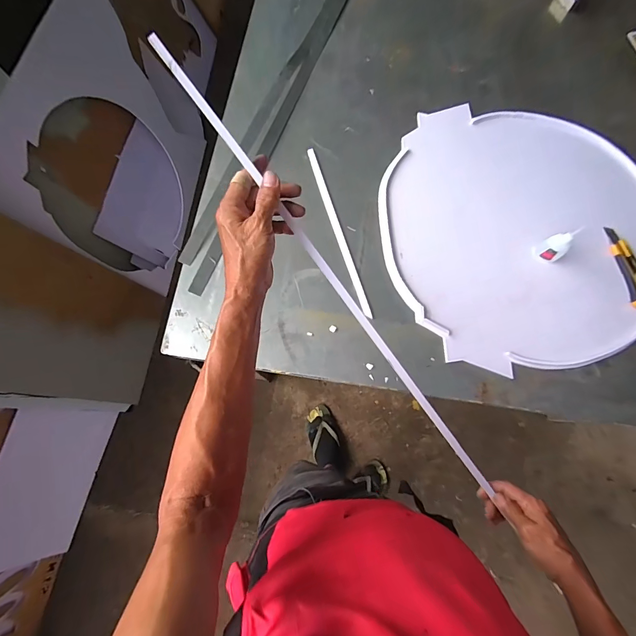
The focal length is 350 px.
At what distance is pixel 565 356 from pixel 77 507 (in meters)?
1.539

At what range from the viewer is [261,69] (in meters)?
0.792

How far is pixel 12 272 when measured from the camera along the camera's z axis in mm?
966

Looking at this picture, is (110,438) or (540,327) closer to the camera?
(540,327)

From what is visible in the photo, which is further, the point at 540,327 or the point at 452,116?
the point at 452,116

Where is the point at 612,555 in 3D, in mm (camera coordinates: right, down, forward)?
(1008, 815, 1204)

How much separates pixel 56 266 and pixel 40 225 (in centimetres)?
12.2

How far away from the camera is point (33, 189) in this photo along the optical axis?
3.277 ft

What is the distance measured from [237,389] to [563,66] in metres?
1.081

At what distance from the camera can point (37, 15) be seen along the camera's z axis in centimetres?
100.5

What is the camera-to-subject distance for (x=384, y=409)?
1.333 metres

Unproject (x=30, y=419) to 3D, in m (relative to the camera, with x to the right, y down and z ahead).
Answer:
(-0.884, 0.311, 1.082)

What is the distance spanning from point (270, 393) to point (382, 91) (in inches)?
40.89

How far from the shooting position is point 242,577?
44.0cm

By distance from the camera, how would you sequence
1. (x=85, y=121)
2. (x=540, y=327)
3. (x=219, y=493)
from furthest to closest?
(x=85, y=121) > (x=540, y=327) > (x=219, y=493)

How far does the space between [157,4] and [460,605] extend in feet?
6.953

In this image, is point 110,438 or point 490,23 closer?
point 490,23

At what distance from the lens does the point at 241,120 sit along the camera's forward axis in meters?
0.760

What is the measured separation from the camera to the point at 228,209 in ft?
1.221

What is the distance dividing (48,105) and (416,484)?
5.581 feet

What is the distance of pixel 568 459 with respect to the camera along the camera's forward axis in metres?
1.244

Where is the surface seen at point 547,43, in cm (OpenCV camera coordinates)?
(57.7, -69.0, 88.5)

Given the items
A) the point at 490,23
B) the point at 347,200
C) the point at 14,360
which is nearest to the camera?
the point at 347,200
